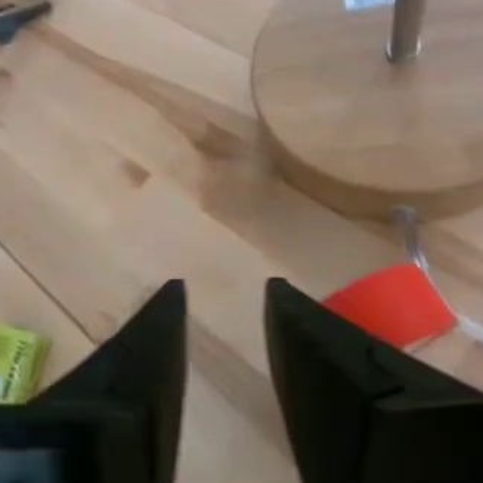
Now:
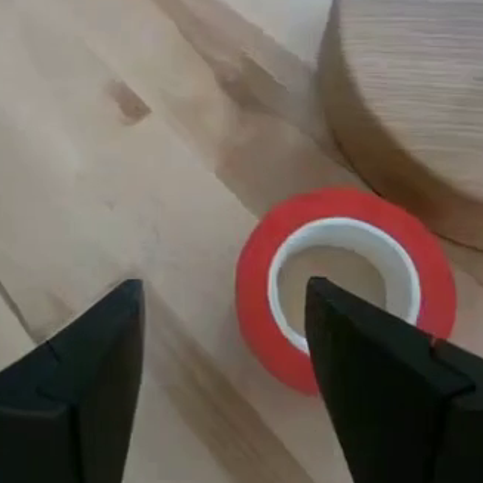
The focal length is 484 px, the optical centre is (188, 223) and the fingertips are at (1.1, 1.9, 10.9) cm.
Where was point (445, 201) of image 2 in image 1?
[347, 192]
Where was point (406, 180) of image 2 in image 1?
[320, 184]
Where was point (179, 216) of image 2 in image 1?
[180, 241]
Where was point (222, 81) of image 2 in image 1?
[194, 143]
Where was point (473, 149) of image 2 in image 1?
[352, 154]
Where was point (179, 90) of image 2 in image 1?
[167, 156]
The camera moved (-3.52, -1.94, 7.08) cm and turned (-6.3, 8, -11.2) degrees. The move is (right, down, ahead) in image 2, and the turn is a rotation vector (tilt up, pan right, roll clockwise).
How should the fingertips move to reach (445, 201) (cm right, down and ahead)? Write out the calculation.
In image 1: (347, 192)
Lens distortion: small
With the camera's turn undone = (347, 192) rotated by (6.3, -8, 11.2) degrees = (284, 165)
Parallax in x = 284 - 445 = -161 px
Pixels from centre = 284 - 188 = 96 px
Depth = (focal length · move right - pixels from centre · move ahead) / parallax = (484 · (-3.52) - 96 · 7.08) / (-161) = (-1703.68 - 679.68) / (-161) = -2383.36 / (-161) = 14.8 cm
Right of the camera = (x - centre x) · depth / focal length = (445 - 188) · 14.8 / 484 = 7.9 cm
Down from the camera = (y - centre y) · depth / focal length = (201 - 223) · 14.8 / 484 = -0.7 cm
From the fingertips = (right, down, depth) - fingertips = (7.9, -0.7, 14.8) - (1.1, 1.9, 10.9) = (6.8, -2.6, 3.9) cm
If I closed now, would that point be between the fingertips? no
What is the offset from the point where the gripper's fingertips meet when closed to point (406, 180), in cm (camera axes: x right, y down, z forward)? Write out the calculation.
In image 1: (320, 184)
Lens distortion: small
With the camera's turn undone = (320, 184) rotated by (6.3, -8, 11.2) degrees = (261, 152)
Parallax in x = 261 - 406 = -145 px
Pixels from centre = 261 - 188 = 73 px
Depth = (focal length · move right - pixels from centre · move ahead) / parallax = (484 · (-3.52) - 73 · 7.08) / (-145) = (-1703.68 - 516.84) / (-145) = -2220.52 / (-145) = 15.3 cm
Right of the camera = (x - centre x) · depth / focal length = (406 - 188) · 15.3 / 484 = 6.9 cm
Down from the camera = (y - centre y) · depth / focal length = (180 - 223) · 15.3 / 484 = -1.4 cm
From the fingertips = (right, down, depth) - fingertips = (6.9, -1.4, 15.3) - (1.1, 1.9, 10.9) = (5.8, -3.3, 4.4) cm
If I closed now, would that point be between the fingertips? no
